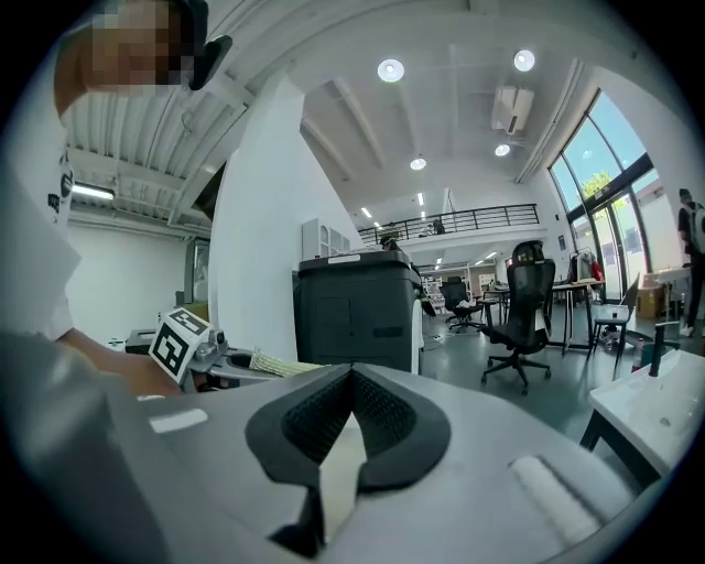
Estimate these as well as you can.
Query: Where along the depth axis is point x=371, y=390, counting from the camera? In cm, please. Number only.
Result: 7.8
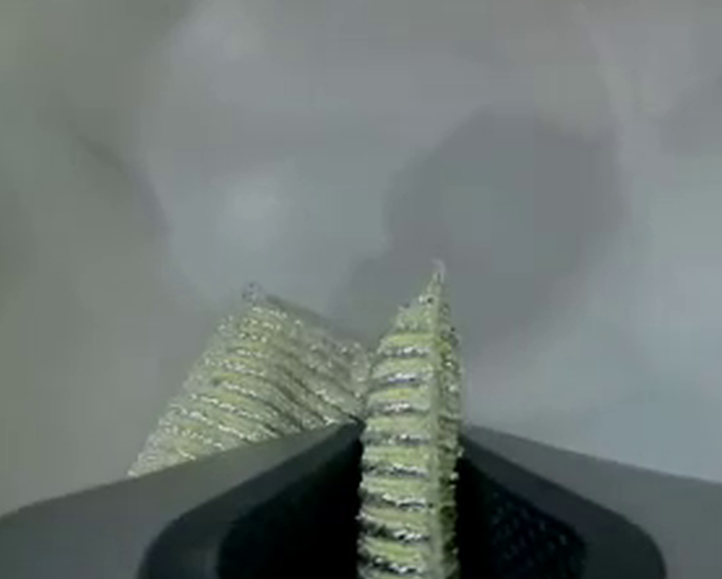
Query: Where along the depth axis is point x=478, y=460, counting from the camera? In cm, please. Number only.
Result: 8.6
